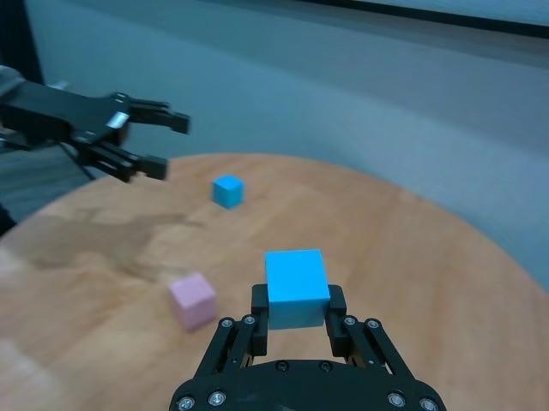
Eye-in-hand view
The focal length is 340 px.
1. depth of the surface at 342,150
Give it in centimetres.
It's 61.8 centimetres away.
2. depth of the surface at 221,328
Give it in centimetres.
It's 14.2 centimetres away.
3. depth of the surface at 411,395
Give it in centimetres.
It's 9.7 centimetres away.
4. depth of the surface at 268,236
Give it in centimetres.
It's 40.7 centimetres away.
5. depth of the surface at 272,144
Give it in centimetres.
It's 74.5 centimetres away.
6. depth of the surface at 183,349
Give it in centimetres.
It's 27.1 centimetres away.
